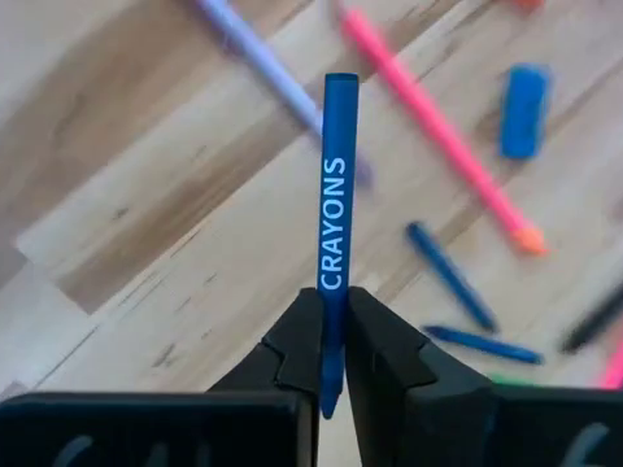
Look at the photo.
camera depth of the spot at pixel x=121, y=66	176 mm
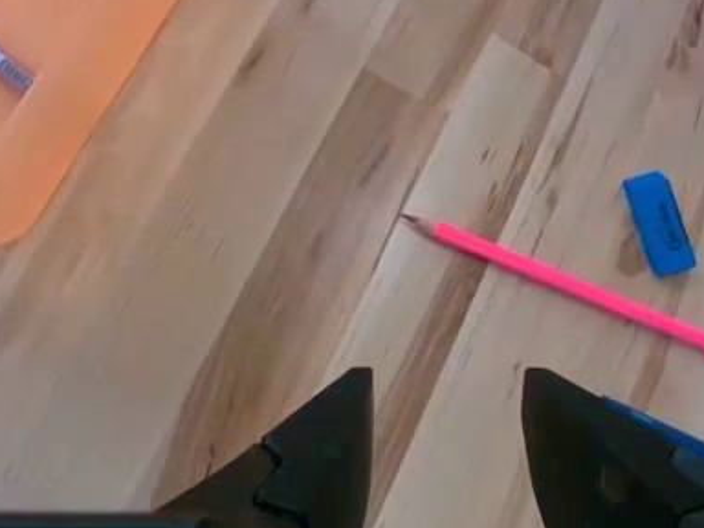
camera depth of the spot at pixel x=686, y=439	261 mm
